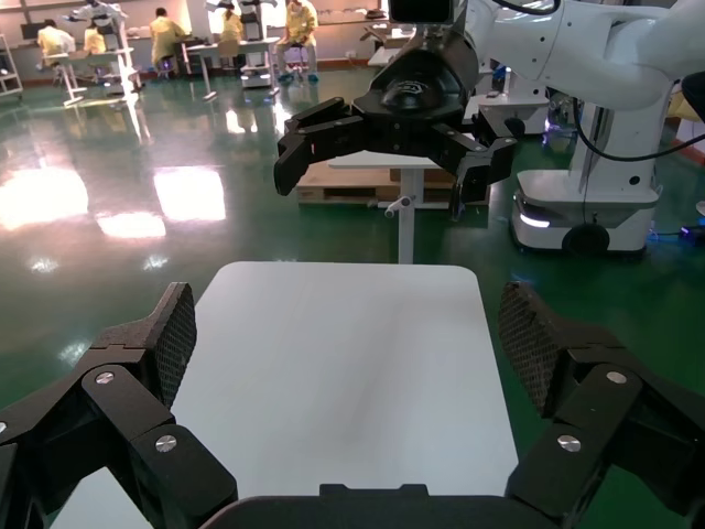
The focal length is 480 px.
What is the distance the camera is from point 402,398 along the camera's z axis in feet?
2.176

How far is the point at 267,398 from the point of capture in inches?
25.60

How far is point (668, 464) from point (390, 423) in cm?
54.9

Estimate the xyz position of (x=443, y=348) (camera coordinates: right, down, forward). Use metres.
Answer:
(0.137, 0.130, 0.750)

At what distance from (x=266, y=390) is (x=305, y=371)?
6.5 cm

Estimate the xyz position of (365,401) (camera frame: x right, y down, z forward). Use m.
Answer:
(0.016, 0.187, 0.655)

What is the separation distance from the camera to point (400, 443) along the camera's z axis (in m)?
0.603

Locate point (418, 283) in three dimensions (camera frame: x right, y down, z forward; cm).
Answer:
(11.7, 3.5, 88.8)

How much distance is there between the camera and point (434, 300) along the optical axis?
0.852 m

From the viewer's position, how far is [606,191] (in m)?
1.624

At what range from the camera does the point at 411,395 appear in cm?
66.9

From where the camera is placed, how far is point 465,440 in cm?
61.2

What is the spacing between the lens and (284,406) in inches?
25.30

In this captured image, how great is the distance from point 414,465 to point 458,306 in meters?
0.327

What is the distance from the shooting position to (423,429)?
2.048 feet
